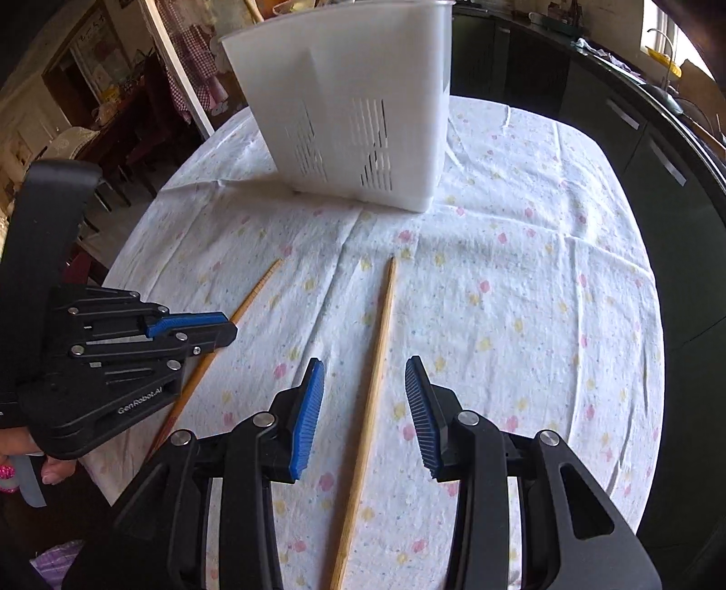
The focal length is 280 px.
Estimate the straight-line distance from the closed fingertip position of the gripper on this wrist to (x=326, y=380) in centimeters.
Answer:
3.9

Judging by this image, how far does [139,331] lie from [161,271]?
0.392 ft

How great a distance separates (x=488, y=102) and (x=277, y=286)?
1.220 feet

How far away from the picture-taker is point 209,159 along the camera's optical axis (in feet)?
1.009

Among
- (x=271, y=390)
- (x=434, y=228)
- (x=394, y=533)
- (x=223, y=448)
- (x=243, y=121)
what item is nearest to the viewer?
(x=223, y=448)

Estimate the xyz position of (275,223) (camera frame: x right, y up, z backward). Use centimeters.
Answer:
(-7.2, 6.4, -22.2)

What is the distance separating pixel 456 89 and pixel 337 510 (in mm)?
1943

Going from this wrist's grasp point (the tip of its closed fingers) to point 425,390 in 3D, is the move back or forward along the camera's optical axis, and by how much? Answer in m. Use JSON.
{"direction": "back", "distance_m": 0.035}

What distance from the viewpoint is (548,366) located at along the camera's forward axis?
0.142m

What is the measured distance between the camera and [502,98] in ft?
3.558

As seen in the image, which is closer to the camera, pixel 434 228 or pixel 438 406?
pixel 438 406

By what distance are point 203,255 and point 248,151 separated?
0.531 ft

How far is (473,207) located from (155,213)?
36.3 cm

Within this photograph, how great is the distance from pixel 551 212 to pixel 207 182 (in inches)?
14.24

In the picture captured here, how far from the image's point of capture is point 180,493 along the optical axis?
0.045m

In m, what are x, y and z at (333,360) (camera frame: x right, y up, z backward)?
(-0.016, -0.036, -0.165)

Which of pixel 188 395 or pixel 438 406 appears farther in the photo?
pixel 188 395

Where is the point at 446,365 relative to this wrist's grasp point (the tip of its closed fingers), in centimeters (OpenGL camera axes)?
(4.9, -0.1, -2.5)

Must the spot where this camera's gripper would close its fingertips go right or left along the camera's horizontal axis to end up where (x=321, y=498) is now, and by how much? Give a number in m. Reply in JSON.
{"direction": "left", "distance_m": 0.023}

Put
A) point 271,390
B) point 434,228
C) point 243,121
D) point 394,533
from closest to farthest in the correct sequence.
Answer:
point 394,533 → point 271,390 → point 434,228 → point 243,121

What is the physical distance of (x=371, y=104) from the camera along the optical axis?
0.132 metres

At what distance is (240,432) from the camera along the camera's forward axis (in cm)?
7.0

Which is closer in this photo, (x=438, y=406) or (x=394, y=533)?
(x=438, y=406)

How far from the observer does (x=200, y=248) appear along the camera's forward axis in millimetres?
226

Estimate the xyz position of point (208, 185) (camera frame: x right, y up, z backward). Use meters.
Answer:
(-0.177, 0.133, -0.272)

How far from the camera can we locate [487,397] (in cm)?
14.2

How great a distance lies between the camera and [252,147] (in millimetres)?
297
